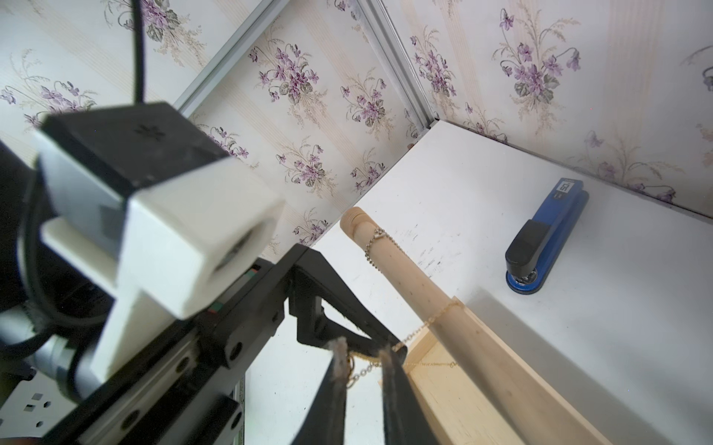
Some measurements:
The depth at the blue stapler is 0.289 m.
